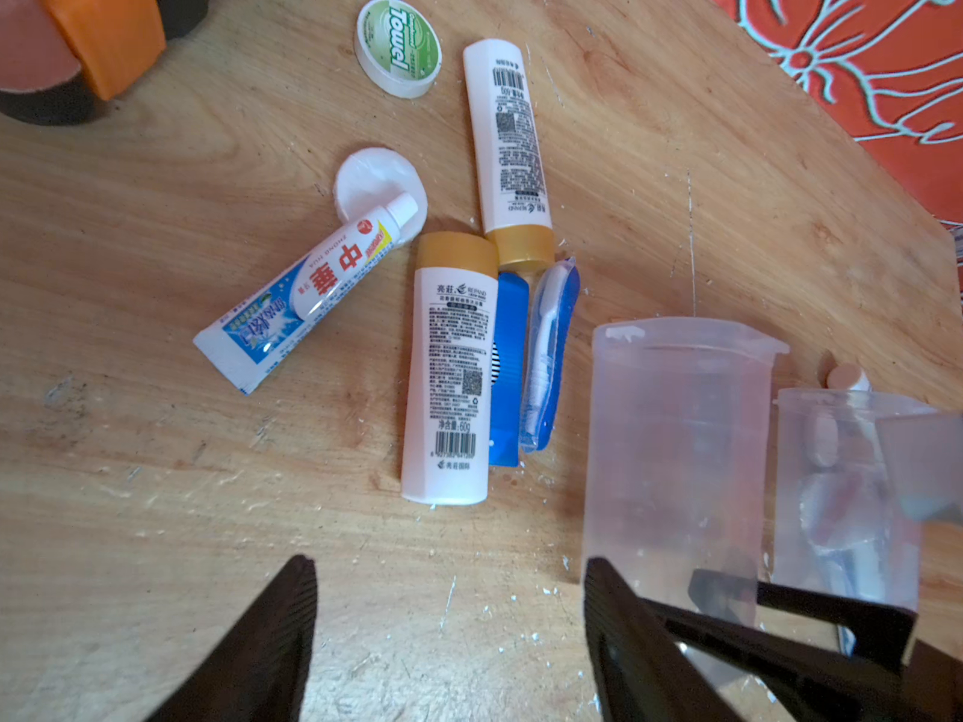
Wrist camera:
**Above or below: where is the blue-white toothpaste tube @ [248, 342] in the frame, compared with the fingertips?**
above

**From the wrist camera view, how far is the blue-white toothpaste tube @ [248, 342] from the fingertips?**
12.0 centimetres

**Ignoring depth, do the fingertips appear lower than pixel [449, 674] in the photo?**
no

